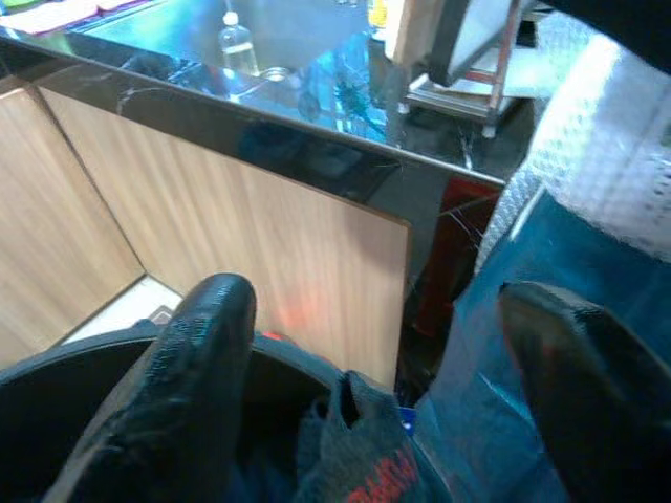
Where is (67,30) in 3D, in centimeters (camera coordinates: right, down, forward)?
(-57.2, -46.5, 89.2)

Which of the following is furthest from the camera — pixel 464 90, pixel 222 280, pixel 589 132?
pixel 464 90

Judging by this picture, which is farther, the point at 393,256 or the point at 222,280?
the point at 393,256

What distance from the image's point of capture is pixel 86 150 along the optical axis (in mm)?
1051

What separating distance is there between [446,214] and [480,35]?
0.613 feet

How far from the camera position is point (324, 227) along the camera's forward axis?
67.5 centimetres

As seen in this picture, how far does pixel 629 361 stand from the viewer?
0.219ft

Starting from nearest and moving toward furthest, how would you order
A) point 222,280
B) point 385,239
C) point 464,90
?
point 222,280 → point 464,90 → point 385,239

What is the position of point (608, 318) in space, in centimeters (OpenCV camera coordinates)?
(4.7, 1.2, 7.4)

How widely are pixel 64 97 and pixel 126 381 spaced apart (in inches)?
42.76

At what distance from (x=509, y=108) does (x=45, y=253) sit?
1.241 m

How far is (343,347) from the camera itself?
0.964 metres

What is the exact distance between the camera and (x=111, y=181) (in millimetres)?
1098

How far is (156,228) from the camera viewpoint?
1147 mm

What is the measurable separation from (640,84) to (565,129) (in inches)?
2.21

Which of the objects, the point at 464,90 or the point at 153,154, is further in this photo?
the point at 153,154

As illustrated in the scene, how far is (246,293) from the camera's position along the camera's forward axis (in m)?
0.096

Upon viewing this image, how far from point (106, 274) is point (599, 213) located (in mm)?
1450

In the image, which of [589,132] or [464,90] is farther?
[464,90]

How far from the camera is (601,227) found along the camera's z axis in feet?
0.865

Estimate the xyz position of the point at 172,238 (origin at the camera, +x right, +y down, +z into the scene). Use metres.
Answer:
(-0.438, -0.032, 1.119)

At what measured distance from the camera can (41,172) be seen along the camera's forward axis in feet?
3.530

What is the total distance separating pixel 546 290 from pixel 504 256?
1.067 feet
